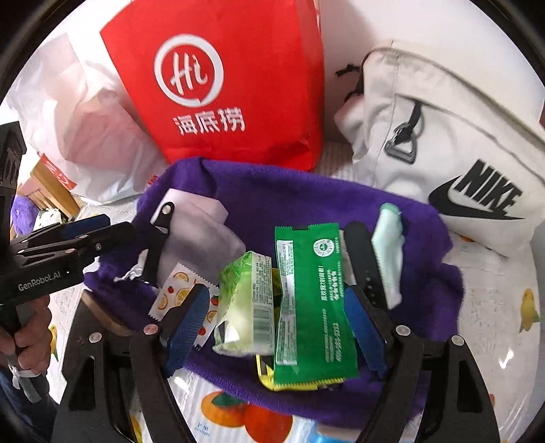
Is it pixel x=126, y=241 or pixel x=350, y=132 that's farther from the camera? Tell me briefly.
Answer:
Pixel x=350, y=132.
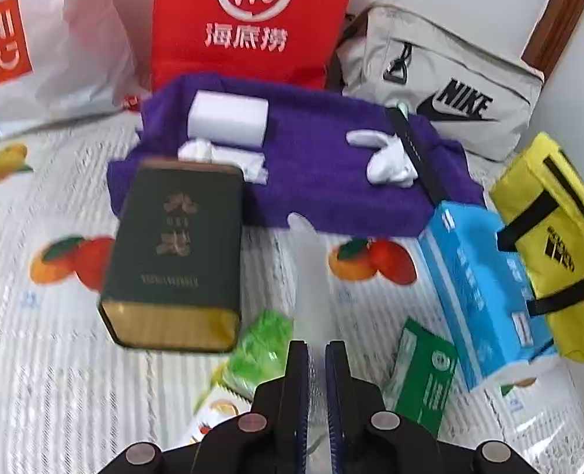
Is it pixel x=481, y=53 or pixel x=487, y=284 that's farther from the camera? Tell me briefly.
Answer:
Pixel x=481, y=53.
